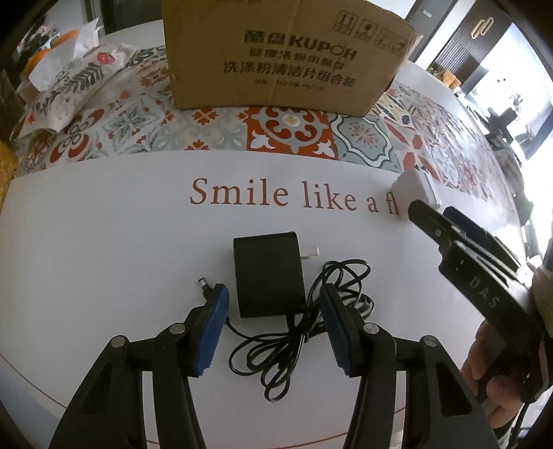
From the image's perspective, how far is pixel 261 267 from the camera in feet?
0.42

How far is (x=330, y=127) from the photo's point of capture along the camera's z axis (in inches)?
8.41

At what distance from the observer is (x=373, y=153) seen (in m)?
0.21

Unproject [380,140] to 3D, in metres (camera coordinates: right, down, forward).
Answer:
(0.135, -0.119, 0.226)

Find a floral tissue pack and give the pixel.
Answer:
(66, 90)

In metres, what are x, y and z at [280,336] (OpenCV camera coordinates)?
(0.005, 0.071, 0.138)

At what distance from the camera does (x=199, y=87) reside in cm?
16.0

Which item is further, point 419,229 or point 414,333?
point 419,229

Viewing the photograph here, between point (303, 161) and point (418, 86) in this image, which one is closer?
point (303, 161)

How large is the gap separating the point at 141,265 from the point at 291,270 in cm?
11.1

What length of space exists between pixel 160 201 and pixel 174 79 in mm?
118

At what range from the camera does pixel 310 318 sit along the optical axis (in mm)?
126

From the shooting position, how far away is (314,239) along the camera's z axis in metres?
0.17

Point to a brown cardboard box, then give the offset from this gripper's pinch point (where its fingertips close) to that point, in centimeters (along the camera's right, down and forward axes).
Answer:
(287, 55), offset (1.2, -19.4, 0.8)

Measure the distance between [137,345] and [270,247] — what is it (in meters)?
0.09

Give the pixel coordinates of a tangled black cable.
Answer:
(311, 325)

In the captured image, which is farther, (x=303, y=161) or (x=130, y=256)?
(x=303, y=161)

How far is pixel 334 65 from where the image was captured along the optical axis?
0.493 feet

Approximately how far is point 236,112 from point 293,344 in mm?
220

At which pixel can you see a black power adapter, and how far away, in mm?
(268, 275), 128 mm

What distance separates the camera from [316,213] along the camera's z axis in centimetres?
17.6
